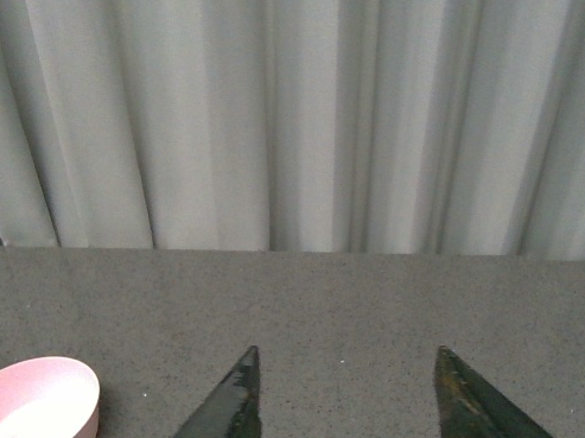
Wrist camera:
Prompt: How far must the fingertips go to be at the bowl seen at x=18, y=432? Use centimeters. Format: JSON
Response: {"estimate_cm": 43.4}

